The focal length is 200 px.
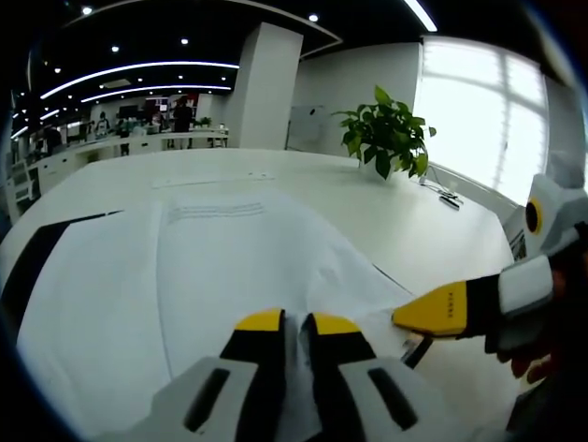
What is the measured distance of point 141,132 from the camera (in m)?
2.135

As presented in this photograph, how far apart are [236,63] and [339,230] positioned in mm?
5357

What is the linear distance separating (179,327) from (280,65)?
3.123 m

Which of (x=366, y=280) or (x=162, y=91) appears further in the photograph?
(x=162, y=91)

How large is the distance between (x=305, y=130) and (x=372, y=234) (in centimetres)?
328.8

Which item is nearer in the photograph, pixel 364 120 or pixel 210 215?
pixel 210 215

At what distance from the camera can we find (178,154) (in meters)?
0.682

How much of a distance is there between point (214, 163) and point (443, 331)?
2.071 ft

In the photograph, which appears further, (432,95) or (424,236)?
(432,95)

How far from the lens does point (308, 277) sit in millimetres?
150

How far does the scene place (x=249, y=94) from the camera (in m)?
2.208

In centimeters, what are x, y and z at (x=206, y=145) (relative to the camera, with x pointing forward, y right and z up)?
(420.2, -213.8, 182.7)

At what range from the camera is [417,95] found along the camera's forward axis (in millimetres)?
1669

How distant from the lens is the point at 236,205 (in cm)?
26.3

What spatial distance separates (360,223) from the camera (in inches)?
11.69

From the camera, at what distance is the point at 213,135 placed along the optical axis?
2145 mm

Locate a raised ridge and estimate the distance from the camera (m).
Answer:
(360, 260), 0.181 m

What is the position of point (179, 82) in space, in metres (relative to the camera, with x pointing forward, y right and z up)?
(4.327, -3.654, 4.395)
